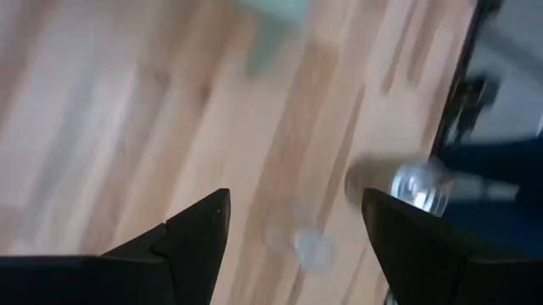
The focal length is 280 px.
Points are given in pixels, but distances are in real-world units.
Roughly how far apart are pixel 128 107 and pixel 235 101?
11.9 centimetres

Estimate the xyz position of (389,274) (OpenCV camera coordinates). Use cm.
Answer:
(3.8, 3.8, 8.8)

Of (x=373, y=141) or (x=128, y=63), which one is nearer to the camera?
(x=128, y=63)

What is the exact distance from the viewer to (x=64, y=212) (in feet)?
0.936

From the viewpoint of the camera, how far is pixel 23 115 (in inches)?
10.77

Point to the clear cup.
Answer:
[310,248]

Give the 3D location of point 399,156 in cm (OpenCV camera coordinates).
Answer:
(18.1, 0.2, 39.4)

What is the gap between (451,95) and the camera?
0.415m

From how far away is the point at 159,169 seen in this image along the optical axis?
0.311 meters

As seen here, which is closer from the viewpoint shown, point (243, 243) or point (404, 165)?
point (404, 165)

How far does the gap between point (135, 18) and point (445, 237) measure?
34.9 centimetres

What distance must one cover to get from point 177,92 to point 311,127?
17.0 cm

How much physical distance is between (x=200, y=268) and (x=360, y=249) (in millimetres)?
350

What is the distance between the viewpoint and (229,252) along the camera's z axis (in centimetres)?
33.4

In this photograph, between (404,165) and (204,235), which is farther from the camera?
(404,165)

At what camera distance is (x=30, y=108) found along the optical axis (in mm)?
275

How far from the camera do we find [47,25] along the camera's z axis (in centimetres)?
27.8

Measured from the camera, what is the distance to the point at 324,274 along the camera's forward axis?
1.199 ft
